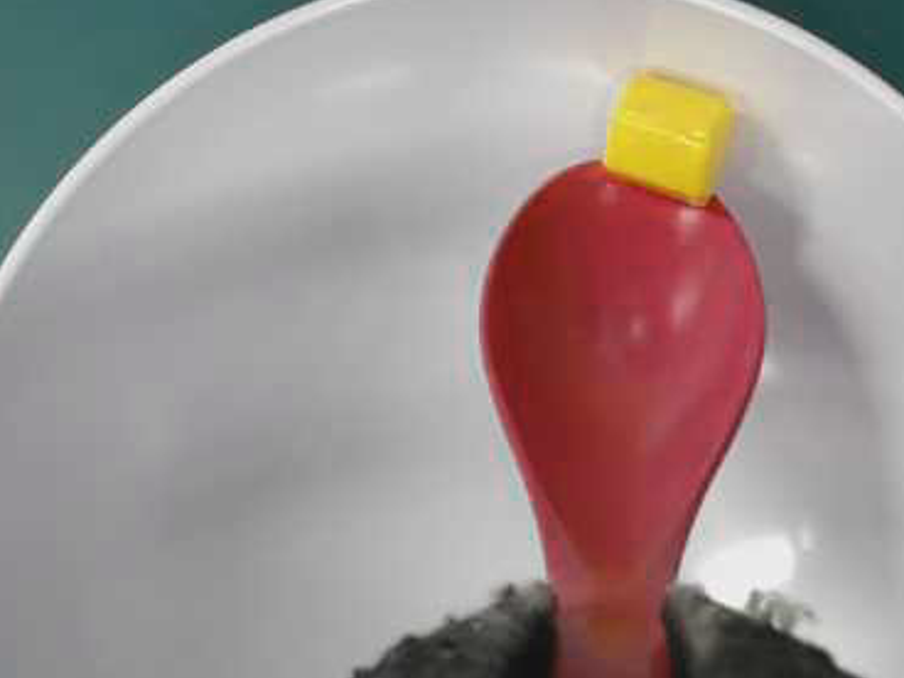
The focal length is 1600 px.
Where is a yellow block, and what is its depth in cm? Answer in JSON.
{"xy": [666, 136], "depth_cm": 19.7}
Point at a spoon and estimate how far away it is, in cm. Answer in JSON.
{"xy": [615, 367], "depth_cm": 19.0}
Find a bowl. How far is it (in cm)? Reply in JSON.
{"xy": [232, 443], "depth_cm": 24.1}
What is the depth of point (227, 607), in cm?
24.1
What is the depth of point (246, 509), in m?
0.24
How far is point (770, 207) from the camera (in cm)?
22.1
